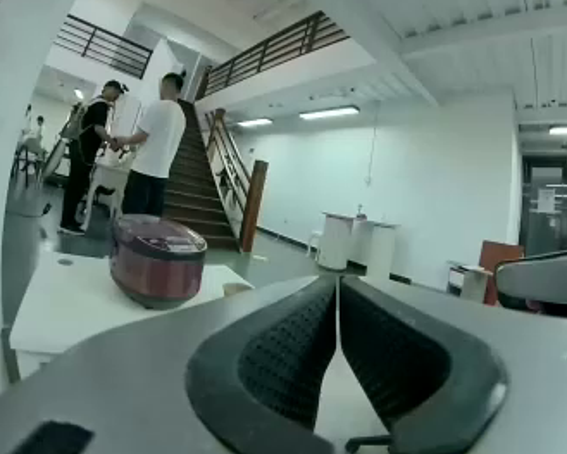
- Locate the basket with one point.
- I can't find the basket in this picture.
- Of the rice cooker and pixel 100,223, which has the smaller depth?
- The rice cooker, by the look of it.
